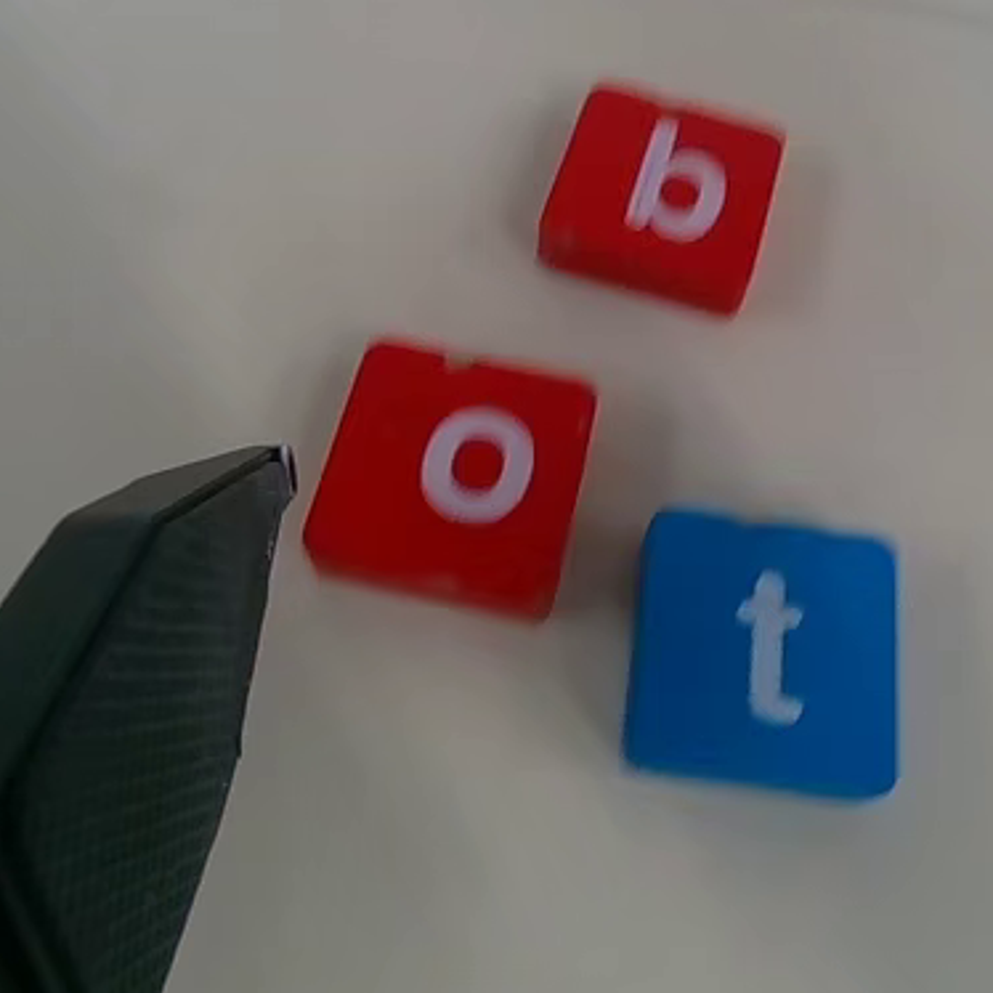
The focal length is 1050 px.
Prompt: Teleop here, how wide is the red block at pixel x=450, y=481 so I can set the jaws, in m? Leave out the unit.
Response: 0.031

